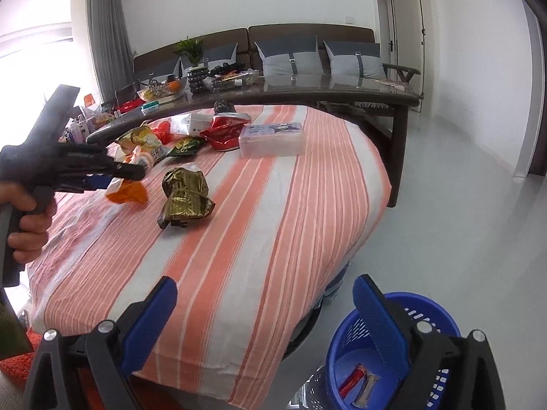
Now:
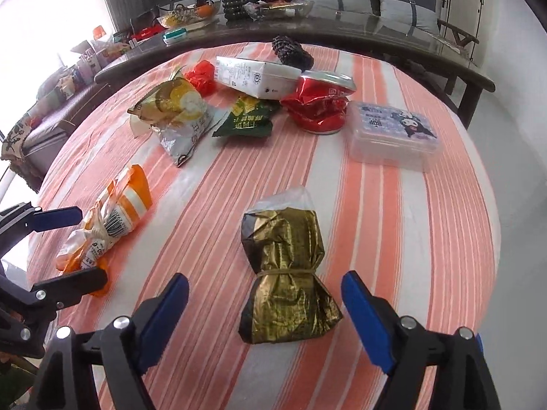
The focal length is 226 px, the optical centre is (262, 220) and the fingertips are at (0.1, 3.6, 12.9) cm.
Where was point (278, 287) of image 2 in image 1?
[177, 194]
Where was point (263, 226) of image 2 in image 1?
[171, 174]
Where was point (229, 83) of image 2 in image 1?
[176, 131]
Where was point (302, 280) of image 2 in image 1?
[191, 194]
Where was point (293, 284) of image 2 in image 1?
[185, 193]
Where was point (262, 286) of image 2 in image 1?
[170, 197]
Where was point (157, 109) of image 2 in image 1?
[131, 141]
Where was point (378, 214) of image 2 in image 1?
[251, 178]
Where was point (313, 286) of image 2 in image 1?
[199, 197]
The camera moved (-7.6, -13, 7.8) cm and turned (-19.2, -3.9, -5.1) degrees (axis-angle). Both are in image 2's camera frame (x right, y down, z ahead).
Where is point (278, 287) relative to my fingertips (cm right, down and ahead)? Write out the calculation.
In image 1: (177, 194)
Lens distortion: small
Without the rotation = (177, 194) rotated by (19.2, 3.9, 5.1) degrees = (193, 105)
Parallax in y = 105 - 287 = -182 px
Pixels from centre = 105 - 220 = -115 px
Depth = (focal length · move down - pixels from centre · move ahead) / parallax = (226 · (-13) - (-115) · 7.8) / (-182) = (-2938 - (-897)) / (-182) = -2041 / (-182) = 11.2 cm
Right of the camera ≈ 0.8 cm
Down from the camera ≈ 3.5 cm
Offset = (right, down, depth) - fingertips = (0.8, 3.5, 11.2) - (0.1, 3.6, 12.9) = (0.7, -0.1, -1.7) cm
If I closed now, would that point be between the fingertips? yes
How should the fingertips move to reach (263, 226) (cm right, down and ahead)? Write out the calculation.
In image 1: (171, 174)
Lens distortion: small
Without the rotation = (171, 174) rotated by (19.2, 3.9, 5.1) degrees = (185, 80)
Parallax in y = 80 - 226 = -146 px
Pixels from centre = 80 - 220 = -140 px
Depth = (focal length · move down - pixels from centre · move ahead) / parallax = (226 · (-13) - (-140) · 7.8) / (-146) = (-2938 - (-1092)) / (-146) = -1846 / (-146) = 12.6 cm
Right of the camera = (x - centre x) · depth / focal length = (263 - 262) · 12.6 / 226 = 0.1 cm
Down from the camera = (y - centre y) · depth / focal length = (226 - 220) · 12.6 / 226 = 0.3 cm
Offset = (right, down, depth) - fingertips = (0.1, 0.3, 12.6) - (0.1, 3.6, 12.9) = (0.0, -3.3, -0.3) cm
If I closed now, would that point be between the fingertips? no
